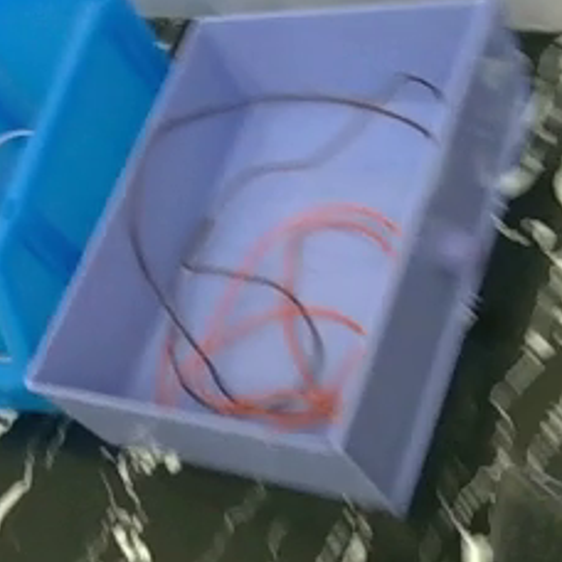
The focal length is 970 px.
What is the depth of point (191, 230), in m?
0.53
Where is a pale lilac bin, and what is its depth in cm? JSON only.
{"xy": [412, 299], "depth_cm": 39.3}
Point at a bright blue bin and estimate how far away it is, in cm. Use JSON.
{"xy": [45, 16], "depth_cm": 56.8}
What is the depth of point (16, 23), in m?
0.58
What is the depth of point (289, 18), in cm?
48.9
